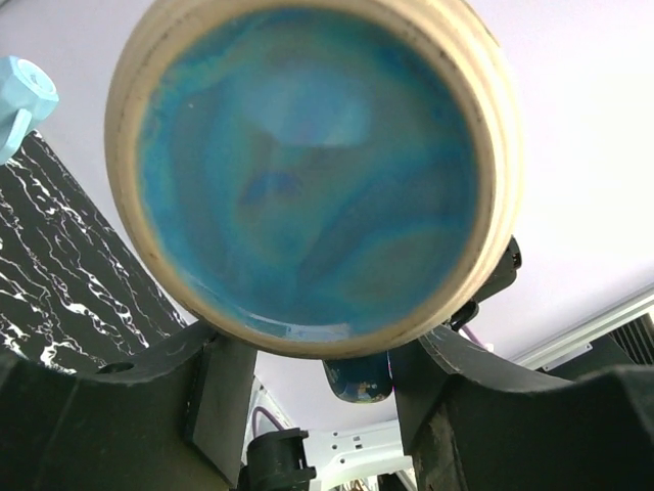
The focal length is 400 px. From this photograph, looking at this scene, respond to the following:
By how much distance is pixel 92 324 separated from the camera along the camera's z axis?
1.628 feet

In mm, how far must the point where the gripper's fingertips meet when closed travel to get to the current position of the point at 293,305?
66

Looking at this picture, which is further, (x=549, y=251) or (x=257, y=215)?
(x=549, y=251)

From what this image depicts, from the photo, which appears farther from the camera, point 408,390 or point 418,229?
point 408,390

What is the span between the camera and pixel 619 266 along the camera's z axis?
2.426 feet

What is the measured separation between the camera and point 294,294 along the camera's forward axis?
0.272ft

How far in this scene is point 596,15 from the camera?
0.610m

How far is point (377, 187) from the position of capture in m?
0.077

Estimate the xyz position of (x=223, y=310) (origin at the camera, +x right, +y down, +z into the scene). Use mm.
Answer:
(-22, 13, 85)

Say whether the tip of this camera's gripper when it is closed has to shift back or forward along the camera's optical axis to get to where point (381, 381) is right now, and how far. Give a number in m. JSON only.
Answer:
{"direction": "back", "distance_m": 0.031}

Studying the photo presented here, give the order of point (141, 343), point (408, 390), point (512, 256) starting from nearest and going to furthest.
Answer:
point (408, 390) < point (512, 256) < point (141, 343)

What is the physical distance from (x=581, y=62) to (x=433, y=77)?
73.6 cm

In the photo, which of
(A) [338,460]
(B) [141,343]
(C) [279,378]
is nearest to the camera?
(A) [338,460]

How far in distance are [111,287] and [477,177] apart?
603 mm

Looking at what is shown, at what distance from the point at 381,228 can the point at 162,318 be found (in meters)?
0.632

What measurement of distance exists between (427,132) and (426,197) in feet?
0.040

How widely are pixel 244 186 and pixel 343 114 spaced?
0.024 m

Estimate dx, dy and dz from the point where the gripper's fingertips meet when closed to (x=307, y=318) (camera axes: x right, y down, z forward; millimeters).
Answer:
(-3, -5, -66)

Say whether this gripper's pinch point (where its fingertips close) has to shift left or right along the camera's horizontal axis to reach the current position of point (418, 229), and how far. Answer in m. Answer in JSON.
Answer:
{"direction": "right", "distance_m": 0.019}

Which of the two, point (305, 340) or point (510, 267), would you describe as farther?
point (510, 267)

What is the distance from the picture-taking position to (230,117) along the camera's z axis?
0.076m

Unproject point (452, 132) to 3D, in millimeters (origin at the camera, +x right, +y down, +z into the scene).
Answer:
(21, -20, 69)

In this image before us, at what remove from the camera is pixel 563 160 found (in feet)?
2.228

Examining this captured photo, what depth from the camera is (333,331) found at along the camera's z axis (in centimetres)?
8.2

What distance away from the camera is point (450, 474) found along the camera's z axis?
0.076m

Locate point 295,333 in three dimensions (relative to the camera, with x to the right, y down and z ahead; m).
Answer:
(-0.007, 0.018, 0.083)

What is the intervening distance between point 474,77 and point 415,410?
0.078 meters
